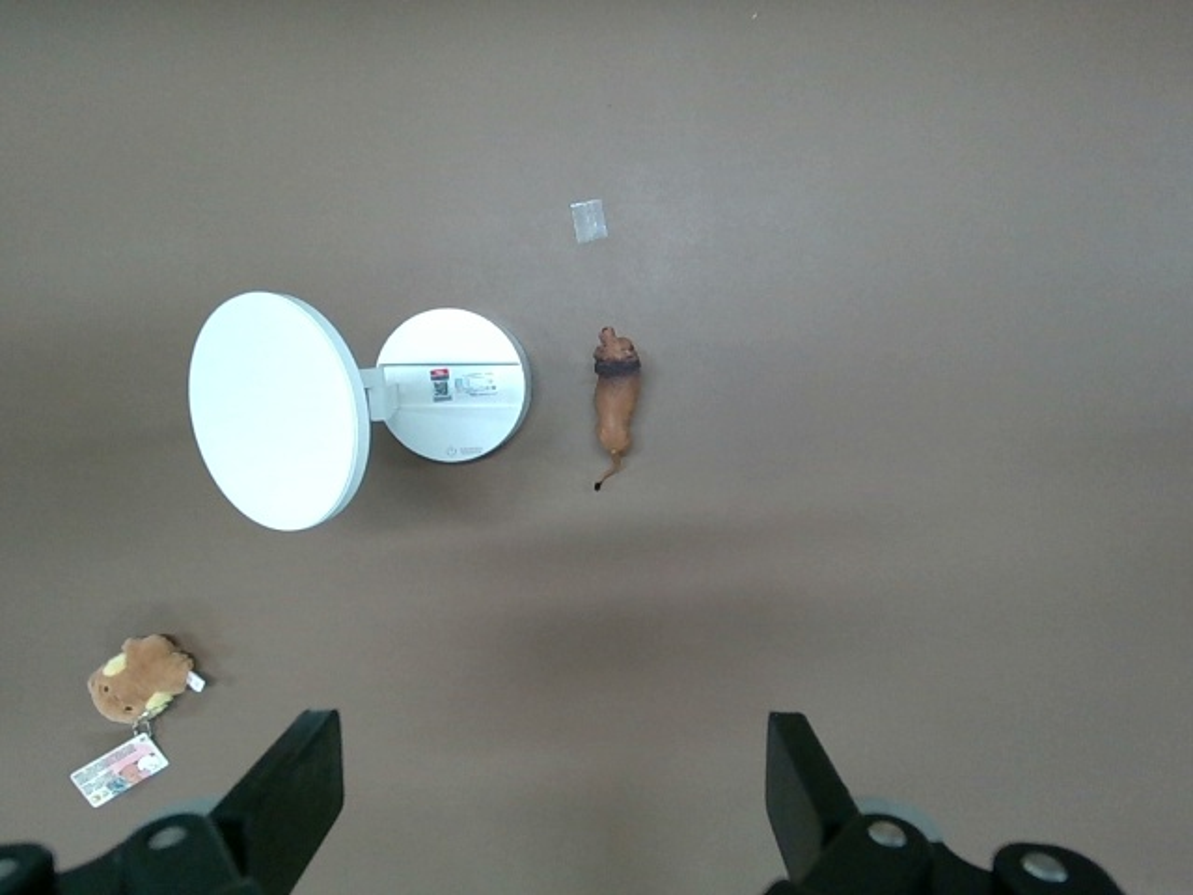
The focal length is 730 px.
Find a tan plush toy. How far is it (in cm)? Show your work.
Location: (144, 681)
Edges: (117, 654), (166, 706)
Apparent size = sqrt((166 - 117)^2 + (706 - 654)^2) = 71 px
True size: about 5.9 cm
Distance from the camera = focal length * true size / apparent size = 730 * 5.9 / 71 = 60.7 cm
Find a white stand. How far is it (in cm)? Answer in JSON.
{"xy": [453, 385], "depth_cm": 55.9}
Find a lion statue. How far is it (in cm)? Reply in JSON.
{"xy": [617, 401], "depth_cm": 52.5}
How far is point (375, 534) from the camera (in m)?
0.604
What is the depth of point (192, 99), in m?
0.563
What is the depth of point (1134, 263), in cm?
54.2
